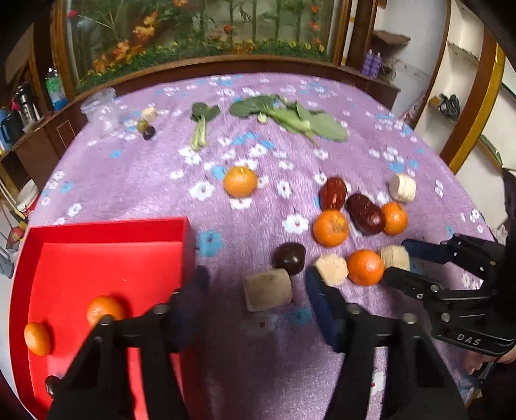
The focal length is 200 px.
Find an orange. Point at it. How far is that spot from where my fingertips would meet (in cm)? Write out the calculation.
Where the fingertips would meet: pixel (256, 269), depth ≈ 13.1 cm
Orange: pixel (330, 228), depth ≈ 15.8 cm
Forward = object depth - fingertip depth = 15.8 - 13.1 = 2.7 cm
Right of the fingertips ≈ 6.2 cm
Down from the fingertips ≈ -2.6 cm
Total distance = √(forward² + right² + down²) = √(2.7² + 6.2² + (-2.6)²) = 7.2 cm
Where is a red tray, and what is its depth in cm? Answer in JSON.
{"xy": [135, 261], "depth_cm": 15.1}
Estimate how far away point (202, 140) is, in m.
0.26
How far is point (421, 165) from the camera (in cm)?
29.1
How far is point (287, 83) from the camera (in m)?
0.47
